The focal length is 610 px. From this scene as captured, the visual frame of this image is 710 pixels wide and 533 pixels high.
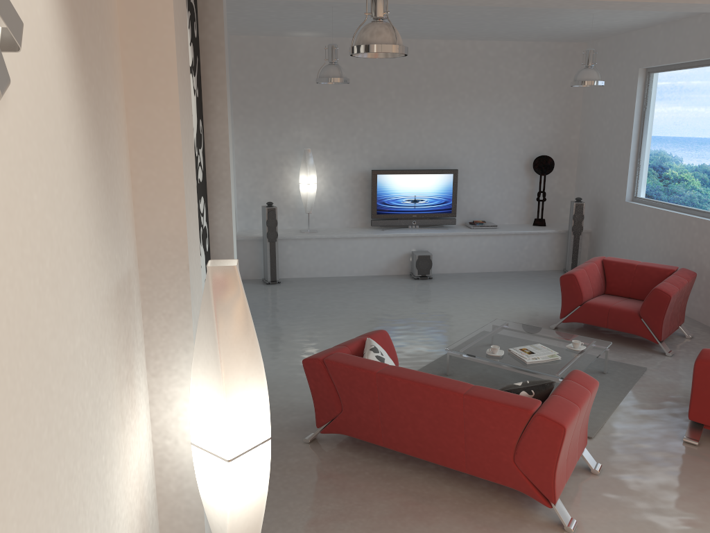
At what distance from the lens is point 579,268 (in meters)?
6.88

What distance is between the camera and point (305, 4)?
654 centimetres

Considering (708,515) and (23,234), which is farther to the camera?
(708,515)

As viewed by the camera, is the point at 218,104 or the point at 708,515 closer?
the point at 708,515

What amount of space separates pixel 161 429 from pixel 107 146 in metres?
1.25

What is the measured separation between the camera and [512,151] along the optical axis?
9.87 meters

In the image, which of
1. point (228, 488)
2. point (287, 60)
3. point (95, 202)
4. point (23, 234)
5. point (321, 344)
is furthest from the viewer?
point (287, 60)

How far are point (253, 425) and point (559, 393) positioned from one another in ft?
6.83

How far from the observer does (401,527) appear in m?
3.57

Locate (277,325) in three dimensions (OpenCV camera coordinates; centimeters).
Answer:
(-89, 68, 708)

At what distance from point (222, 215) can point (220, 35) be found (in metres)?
1.45

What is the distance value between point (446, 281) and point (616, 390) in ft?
12.8

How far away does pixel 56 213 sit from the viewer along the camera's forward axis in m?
1.56

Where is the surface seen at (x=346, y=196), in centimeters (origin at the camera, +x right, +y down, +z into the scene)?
(-14, -111, 968)

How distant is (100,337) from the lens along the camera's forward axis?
191cm

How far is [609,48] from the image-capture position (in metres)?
9.02

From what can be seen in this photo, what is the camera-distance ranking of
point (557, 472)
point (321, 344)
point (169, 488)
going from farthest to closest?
point (321, 344), point (557, 472), point (169, 488)

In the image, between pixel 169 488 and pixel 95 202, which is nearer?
pixel 95 202

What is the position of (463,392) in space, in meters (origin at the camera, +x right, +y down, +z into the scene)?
(0.64, 0.75, 3.64)

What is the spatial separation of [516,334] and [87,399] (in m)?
4.80

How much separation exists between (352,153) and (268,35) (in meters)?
2.09

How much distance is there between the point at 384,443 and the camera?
4125 mm

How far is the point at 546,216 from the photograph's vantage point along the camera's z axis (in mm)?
10203
